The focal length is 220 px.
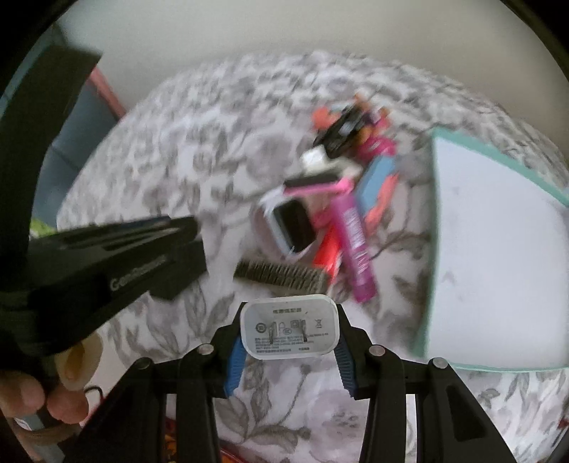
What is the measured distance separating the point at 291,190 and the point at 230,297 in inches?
4.03

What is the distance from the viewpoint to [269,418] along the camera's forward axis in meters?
0.136

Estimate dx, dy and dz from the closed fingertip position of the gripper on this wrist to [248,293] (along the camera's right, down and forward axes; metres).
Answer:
(-0.035, -0.001, 0.050)

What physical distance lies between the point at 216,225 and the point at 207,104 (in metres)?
0.288

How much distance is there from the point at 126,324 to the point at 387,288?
0.273 m

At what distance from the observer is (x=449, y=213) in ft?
0.536

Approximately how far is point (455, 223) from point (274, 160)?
0.650 ft

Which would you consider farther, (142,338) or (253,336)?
(142,338)

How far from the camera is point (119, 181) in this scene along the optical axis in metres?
0.304

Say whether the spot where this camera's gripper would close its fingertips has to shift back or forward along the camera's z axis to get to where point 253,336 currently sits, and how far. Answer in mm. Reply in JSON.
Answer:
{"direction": "back", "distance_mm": 42}

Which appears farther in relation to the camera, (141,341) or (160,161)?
(160,161)

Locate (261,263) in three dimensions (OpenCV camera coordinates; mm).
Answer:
(-20, 9, 163)

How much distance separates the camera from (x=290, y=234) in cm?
14.5

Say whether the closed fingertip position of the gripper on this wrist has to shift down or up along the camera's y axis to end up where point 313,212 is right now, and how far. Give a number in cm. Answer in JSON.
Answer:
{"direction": "up", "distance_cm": 6.5}

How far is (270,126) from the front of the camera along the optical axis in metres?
0.253

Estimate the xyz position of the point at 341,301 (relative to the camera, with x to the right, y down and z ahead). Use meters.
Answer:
(0.041, 0.039, 0.162)

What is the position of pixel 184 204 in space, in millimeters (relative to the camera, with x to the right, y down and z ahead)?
(-123, -55, 233)

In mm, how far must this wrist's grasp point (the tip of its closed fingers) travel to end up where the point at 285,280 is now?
26

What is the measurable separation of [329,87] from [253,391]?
0.396m

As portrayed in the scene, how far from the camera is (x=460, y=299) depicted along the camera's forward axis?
0.447ft

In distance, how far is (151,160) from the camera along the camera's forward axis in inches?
11.59

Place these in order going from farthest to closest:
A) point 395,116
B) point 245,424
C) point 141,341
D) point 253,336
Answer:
point 395,116 → point 141,341 → point 245,424 → point 253,336

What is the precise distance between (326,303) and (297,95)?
316 millimetres

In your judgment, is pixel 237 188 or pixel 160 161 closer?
pixel 237 188

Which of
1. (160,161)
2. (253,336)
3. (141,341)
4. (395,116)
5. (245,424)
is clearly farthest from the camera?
(160,161)

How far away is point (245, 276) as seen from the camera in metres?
0.167

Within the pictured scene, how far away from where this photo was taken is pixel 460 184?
0.556 feet
